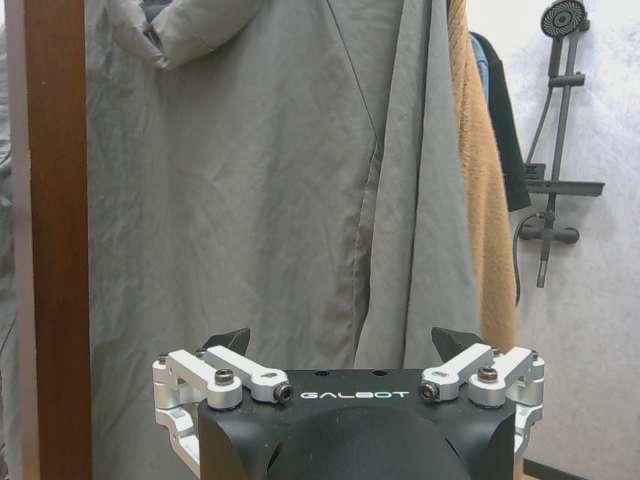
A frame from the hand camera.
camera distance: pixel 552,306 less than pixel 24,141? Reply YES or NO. NO
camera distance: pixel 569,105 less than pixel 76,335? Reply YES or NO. NO
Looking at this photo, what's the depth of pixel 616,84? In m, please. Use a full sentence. The camera is separated from pixel 616,84 by 1.32 metres.
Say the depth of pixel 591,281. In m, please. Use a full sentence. The estimated depth of pixel 591,281 from the camera is 1.39 metres.
